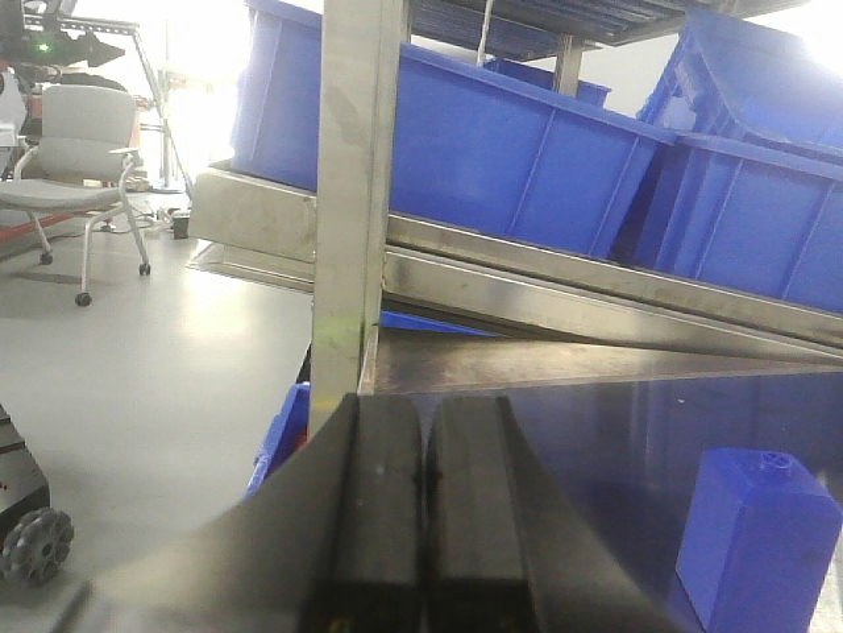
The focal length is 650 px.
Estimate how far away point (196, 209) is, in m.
0.62
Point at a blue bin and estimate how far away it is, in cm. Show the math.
Pixel: (744, 216)
Endpoints: (736, 287), (769, 149)
Span in pixels = √((769 − 736)² + (287 − 149)²) = 142 px
True span ≈ 14.6 cm
Distance = focal length × true span / span in pixels = 650 × 14.6 / 142 = 66.8 cm
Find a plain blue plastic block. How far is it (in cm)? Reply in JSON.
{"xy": [761, 530], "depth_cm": 27.6}
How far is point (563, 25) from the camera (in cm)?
131.2
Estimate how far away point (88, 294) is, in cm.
249.9
